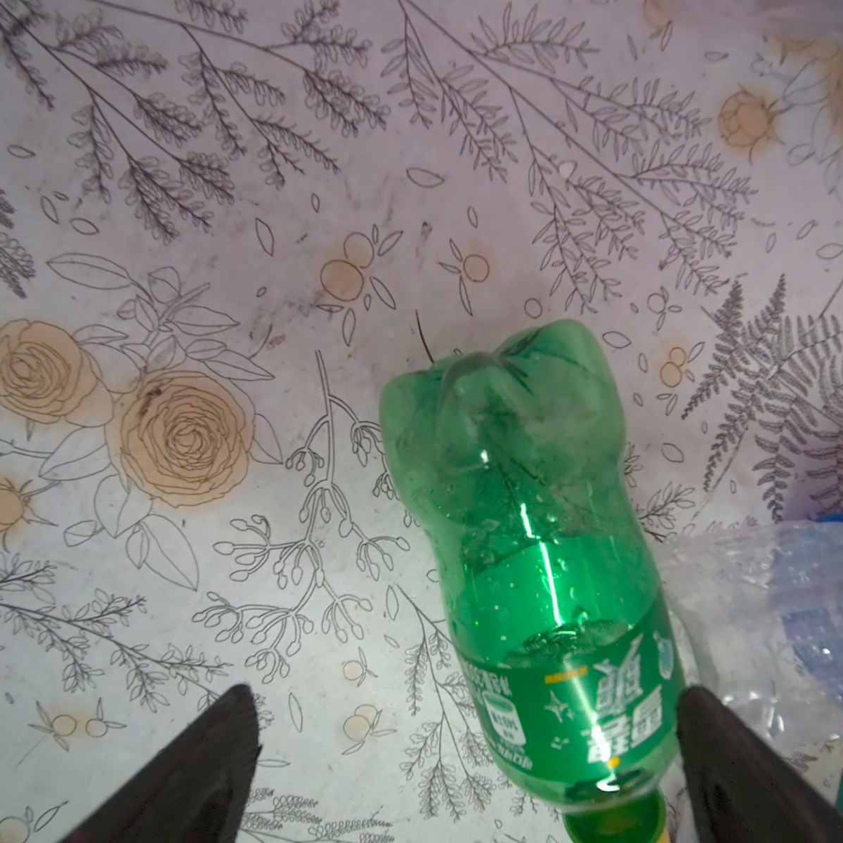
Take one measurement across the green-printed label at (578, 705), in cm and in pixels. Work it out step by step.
True span ≈ 5.3 cm
Edge pixels: (485, 733), (681, 675)
Apparent span = √((681 - 485)² + (733 - 675)²) = 204 px
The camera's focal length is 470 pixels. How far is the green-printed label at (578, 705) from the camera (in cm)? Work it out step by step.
Distance = focal length × true span / apparent span = 470 × 5.3 / 204 = 12.2 cm
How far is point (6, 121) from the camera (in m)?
0.125
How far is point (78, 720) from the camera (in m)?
0.148
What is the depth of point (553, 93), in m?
0.150
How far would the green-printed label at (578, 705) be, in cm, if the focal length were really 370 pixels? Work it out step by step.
Distance = focal length × true span / apparent span = 370 × 5.3 / 204 = 9.6 cm
